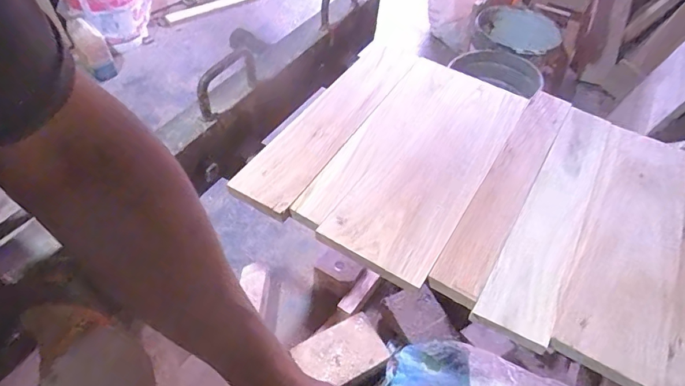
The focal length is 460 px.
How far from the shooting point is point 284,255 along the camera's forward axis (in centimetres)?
138.0

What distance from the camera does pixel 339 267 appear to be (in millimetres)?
1289

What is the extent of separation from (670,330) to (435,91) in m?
0.525

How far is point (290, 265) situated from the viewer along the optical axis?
135.5 centimetres

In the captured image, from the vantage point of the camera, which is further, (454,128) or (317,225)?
(454,128)

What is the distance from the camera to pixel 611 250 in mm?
625

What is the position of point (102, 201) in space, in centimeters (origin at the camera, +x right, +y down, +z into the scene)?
(-14.9, 0.6, 28.5)

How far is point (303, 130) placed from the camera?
743mm

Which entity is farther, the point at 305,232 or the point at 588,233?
the point at 305,232

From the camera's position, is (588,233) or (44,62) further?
(588,233)

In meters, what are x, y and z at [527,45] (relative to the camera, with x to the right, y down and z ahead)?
(0.704, -0.563, 1.749)

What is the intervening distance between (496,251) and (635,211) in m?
0.230

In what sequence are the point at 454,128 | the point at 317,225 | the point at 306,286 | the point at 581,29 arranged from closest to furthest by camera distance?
the point at 317,225
the point at 454,128
the point at 306,286
the point at 581,29

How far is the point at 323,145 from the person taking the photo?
732 millimetres

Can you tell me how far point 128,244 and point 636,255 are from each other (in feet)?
2.050

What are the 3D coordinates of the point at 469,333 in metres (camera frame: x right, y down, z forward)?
(0.322, 0.356, 1.166)

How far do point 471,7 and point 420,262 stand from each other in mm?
1828

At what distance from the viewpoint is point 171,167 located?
31.1 centimetres

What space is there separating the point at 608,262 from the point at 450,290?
0.755 feet

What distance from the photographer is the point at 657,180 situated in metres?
0.702

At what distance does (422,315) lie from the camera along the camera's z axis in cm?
119.2

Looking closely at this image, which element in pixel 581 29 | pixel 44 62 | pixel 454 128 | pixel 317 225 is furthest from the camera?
pixel 581 29

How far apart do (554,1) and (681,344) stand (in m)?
1.620
